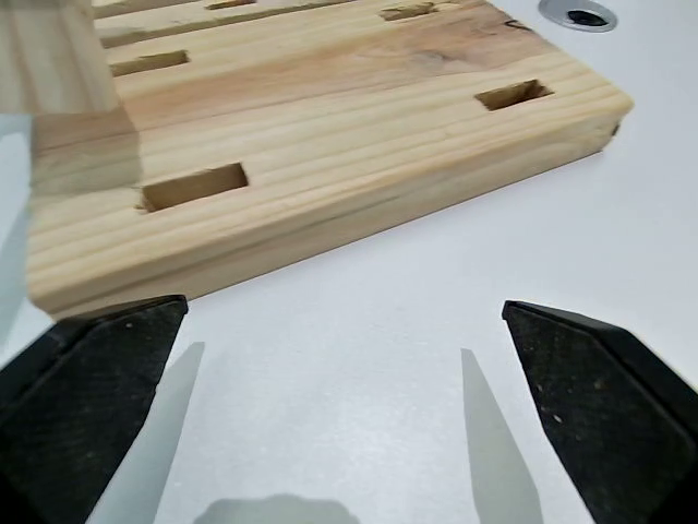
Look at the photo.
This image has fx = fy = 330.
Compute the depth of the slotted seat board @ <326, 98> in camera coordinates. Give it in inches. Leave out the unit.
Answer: 6.1
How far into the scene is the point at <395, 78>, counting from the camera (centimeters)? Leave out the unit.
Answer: 16.7
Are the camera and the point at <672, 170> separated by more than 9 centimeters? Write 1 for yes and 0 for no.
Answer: 1
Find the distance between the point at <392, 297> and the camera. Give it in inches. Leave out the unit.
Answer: 5.3
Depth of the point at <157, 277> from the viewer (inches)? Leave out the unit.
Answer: 4.6
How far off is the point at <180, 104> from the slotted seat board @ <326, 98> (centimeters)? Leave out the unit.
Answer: 6.6
